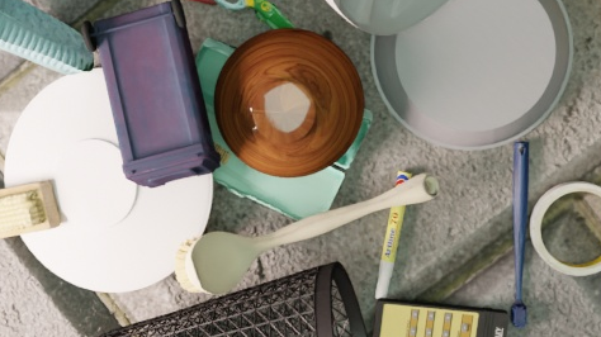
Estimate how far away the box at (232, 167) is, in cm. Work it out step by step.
Edges: (195, 58), (363, 138)
True size across the view: about 18.7 cm
Size in the image = sqrt((363 - 195)^2 + (138 - 58)^2) = 186 px
Focal length: about 1160 px
Depth = focal length * true size / size in the image = 1160 * 18.7 / 186 = 116.6 cm
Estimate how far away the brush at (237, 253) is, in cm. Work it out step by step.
Edges: (176, 278), (433, 177)
True size across the view: about 26.9 cm
Size in the image = sqrt((433 - 176)^2 + (278 - 177)^2) = 276 px
Depth = focal length * true size / size in the image = 1160 * 26.9 / 276 = 113.1 cm
